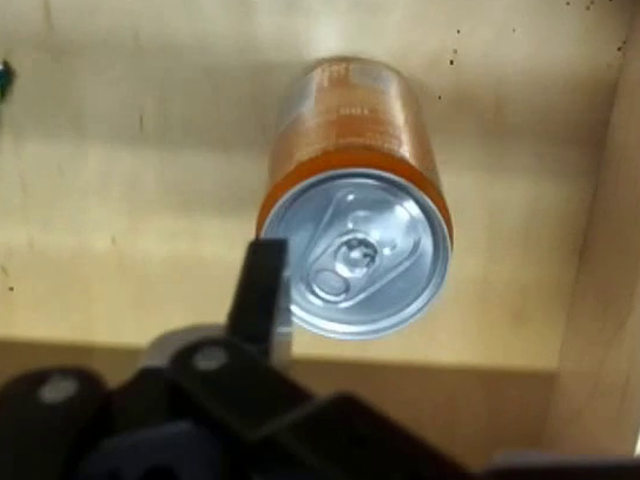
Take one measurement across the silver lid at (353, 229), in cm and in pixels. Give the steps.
Actual span ~ 5.0 cm
Endpoints: (334, 173), (390, 332)
Span in the image = sqrt((390 - 334)**2 + (332 - 173)**2) = 169 px
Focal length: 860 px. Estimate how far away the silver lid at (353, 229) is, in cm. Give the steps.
Distance = focal length * actual span / span in the image = 860 * 5.0 / 169 = 25.4 cm
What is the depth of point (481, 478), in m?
0.09
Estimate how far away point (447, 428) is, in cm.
37.1
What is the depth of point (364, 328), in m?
0.25
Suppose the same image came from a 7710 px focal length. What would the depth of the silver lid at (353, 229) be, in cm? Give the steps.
Distance = focal length * actual span / span in the image = 7710 * 5.0 / 169 = 228.1 cm
